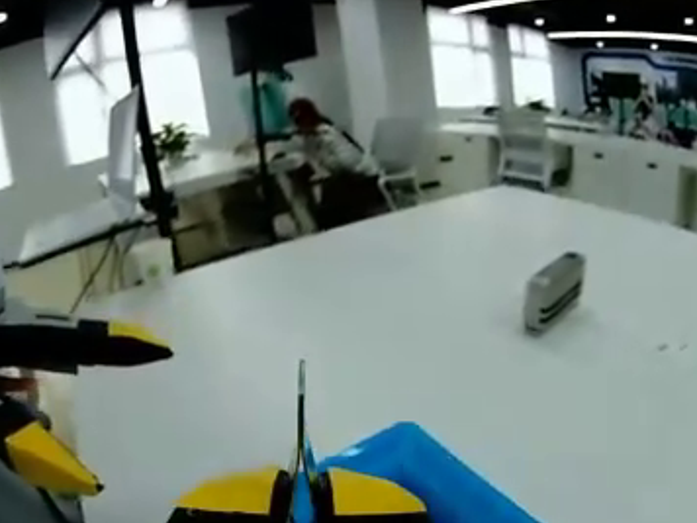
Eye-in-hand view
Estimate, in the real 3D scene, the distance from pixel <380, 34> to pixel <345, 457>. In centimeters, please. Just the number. 401.8
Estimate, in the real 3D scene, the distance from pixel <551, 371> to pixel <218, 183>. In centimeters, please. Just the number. 198.3
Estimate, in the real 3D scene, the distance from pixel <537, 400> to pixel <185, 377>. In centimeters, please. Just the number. 37.4
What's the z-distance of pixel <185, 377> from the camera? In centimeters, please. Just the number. 42.7
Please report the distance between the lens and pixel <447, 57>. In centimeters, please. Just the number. 493.1
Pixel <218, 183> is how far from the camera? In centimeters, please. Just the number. 207.7
